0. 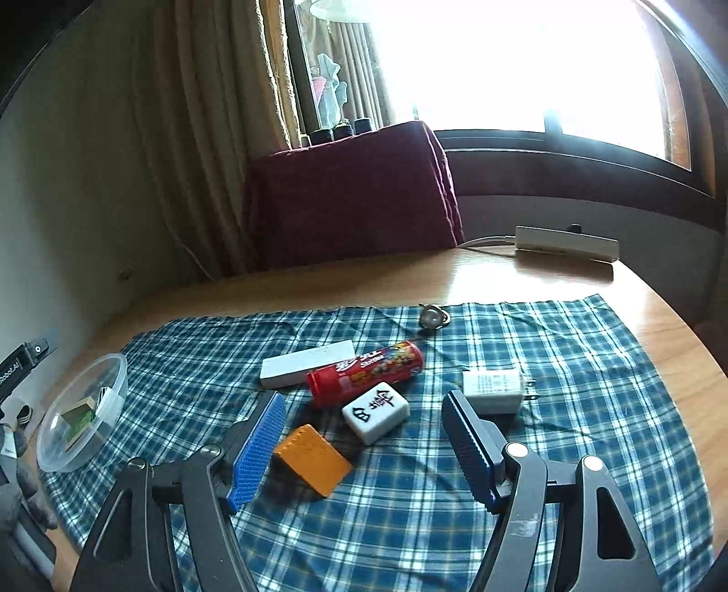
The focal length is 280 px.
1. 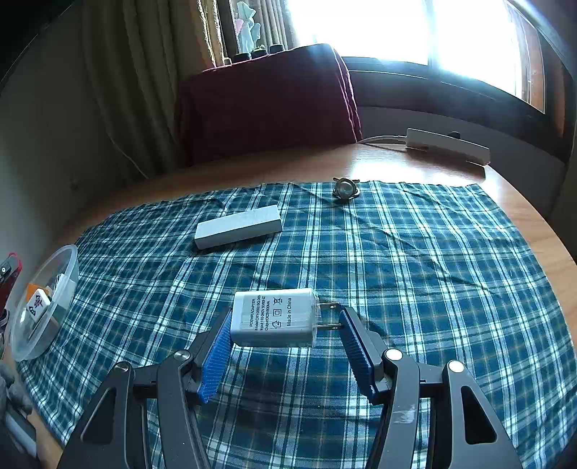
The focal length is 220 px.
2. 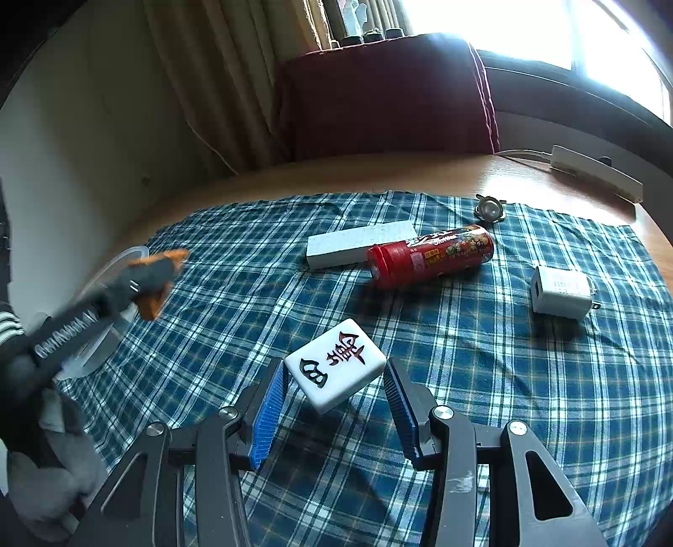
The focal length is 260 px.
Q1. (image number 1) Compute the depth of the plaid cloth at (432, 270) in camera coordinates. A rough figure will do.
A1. approximately 16 centimetres

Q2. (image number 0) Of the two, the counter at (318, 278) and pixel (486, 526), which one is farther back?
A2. the counter at (318, 278)

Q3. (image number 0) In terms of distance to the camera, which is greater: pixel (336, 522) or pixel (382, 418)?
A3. pixel (382, 418)

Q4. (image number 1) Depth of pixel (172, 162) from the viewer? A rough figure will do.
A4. approximately 61 centimetres

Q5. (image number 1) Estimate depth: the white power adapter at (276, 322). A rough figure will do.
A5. approximately 10 centimetres

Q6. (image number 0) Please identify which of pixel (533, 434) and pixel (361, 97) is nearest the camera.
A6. pixel (533, 434)

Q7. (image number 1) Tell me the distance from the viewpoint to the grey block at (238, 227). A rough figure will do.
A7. approximately 21 centimetres

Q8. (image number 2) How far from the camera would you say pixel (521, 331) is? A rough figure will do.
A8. approximately 13 centimetres

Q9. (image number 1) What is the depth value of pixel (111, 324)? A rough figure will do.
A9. approximately 16 centimetres

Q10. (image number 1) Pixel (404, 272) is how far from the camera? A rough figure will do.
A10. approximately 16 centimetres

